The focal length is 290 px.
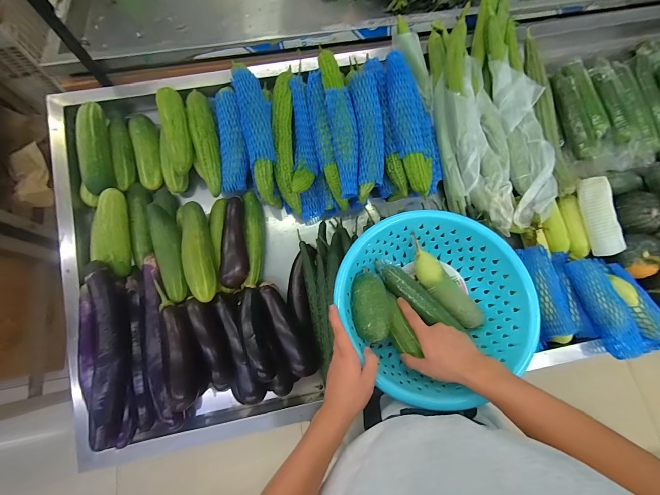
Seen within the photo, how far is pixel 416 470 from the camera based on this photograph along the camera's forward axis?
30.3cm

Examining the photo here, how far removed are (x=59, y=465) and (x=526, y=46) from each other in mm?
2122

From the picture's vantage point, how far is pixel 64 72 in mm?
743

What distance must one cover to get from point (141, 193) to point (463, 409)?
0.81m

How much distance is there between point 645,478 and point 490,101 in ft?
2.48

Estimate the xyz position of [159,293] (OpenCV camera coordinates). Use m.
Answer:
(-0.359, 0.097, 0.613)

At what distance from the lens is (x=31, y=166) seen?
126.5 cm

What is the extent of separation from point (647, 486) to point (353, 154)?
0.61 m

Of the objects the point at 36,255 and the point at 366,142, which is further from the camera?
the point at 36,255

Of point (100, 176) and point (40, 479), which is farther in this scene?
point (40, 479)

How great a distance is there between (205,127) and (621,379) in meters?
2.12

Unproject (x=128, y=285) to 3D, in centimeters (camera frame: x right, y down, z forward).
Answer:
(-43.3, 8.2, 62.6)

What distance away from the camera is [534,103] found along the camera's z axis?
2.401 feet

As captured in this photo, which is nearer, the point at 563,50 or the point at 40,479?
the point at 563,50

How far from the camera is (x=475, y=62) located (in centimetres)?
72.2

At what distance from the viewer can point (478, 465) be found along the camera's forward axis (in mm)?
282

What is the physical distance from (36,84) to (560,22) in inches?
79.28

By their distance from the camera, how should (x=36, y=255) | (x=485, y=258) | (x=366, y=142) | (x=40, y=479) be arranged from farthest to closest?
(x=36, y=255) → (x=40, y=479) → (x=366, y=142) → (x=485, y=258)

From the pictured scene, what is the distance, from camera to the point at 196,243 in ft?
2.08

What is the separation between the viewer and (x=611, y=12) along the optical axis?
83.6cm

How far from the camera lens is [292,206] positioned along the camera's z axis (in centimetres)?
69.5

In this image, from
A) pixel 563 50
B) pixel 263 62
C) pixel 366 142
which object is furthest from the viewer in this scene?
pixel 563 50

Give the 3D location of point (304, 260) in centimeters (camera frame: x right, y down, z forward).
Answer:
(-6.0, 3.1, 68.0)
